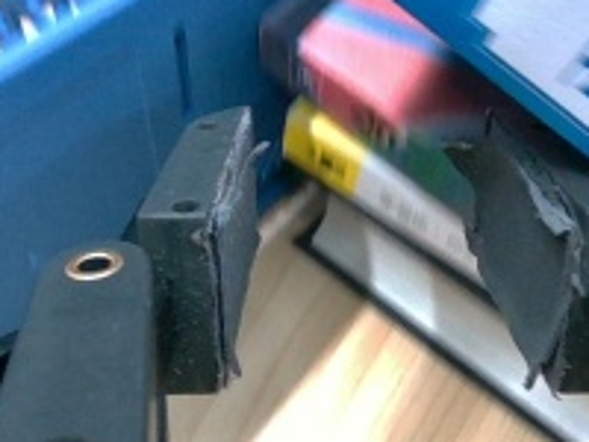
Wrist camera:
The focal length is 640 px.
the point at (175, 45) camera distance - 118 mm
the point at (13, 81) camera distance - 94 mm
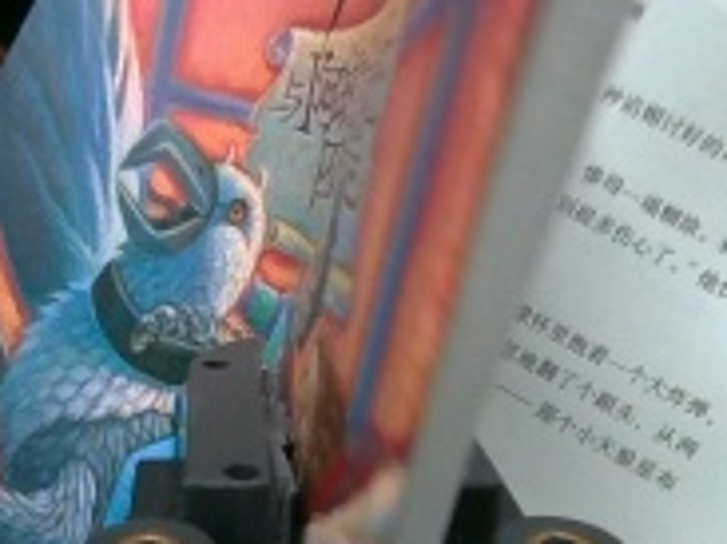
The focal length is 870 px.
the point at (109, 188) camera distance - 147 mm
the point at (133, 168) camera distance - 143 mm
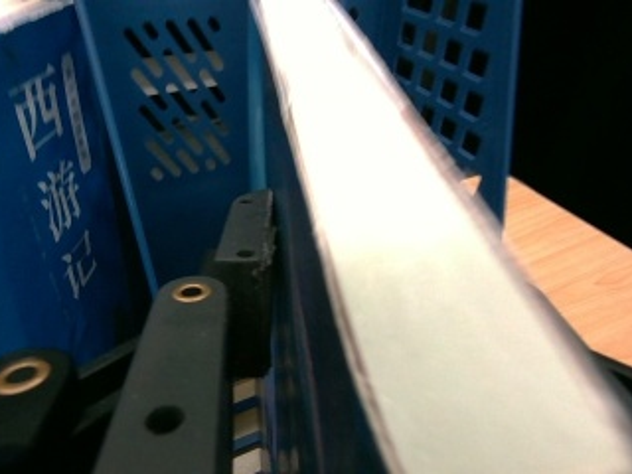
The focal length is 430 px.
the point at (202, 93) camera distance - 234 mm
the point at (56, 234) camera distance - 151 mm
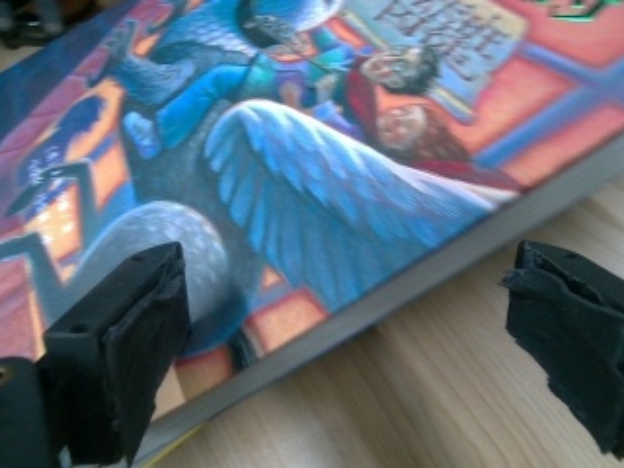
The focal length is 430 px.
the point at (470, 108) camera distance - 119 mm
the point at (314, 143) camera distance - 129 mm
